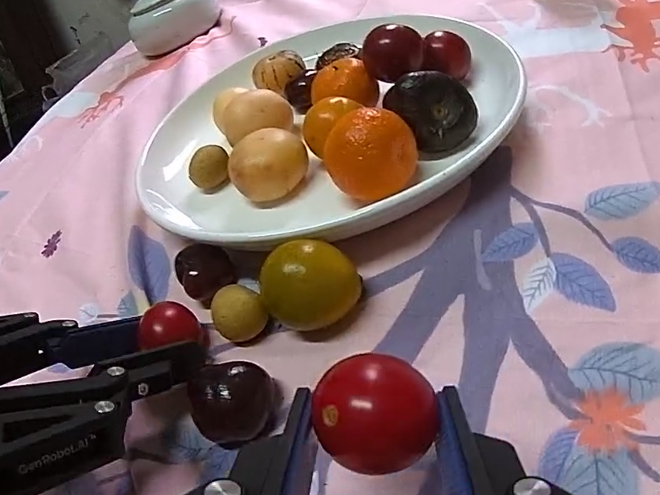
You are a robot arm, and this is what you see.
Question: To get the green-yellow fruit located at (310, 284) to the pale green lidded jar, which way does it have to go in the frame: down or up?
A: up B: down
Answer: A

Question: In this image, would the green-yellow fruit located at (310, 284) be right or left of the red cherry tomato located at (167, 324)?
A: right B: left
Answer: A

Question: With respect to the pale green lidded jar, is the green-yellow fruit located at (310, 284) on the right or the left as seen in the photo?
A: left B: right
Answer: B

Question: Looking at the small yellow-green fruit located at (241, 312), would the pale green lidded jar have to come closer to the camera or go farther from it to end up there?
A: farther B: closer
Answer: B

